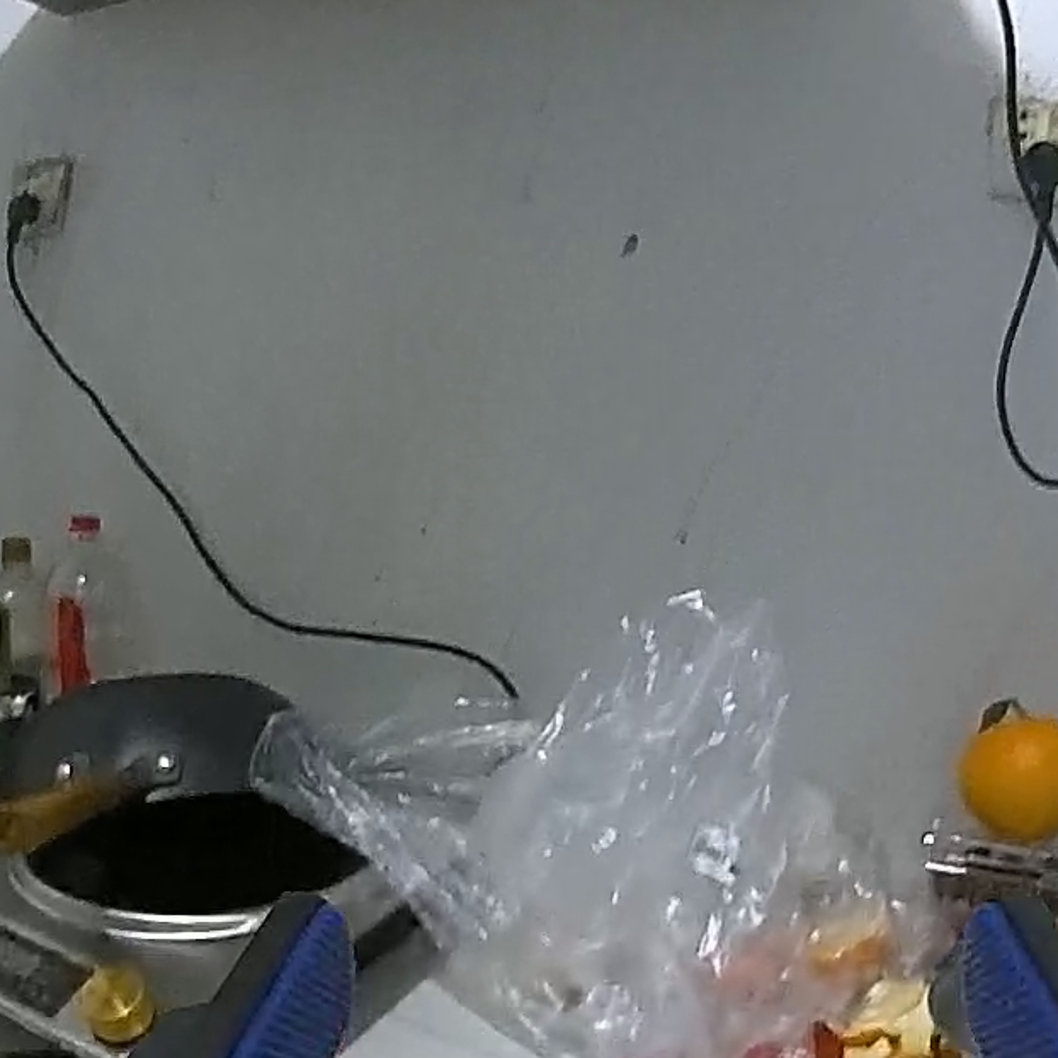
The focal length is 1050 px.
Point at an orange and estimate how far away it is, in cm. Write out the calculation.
Location: (1026, 781)
Opposite edges: (995, 835), (1054, 718)
Apparent size = sqrt((1054 - 995)^2 + (835 - 718)^2) = 131 px
Actual size ≈ 9.1 cm
Depth = focal length * actual size / apparent size = 1050 * 9.1 / 131 = 72.9 cm
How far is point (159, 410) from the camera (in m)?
0.931
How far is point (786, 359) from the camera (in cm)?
80.2
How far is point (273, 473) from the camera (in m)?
0.913
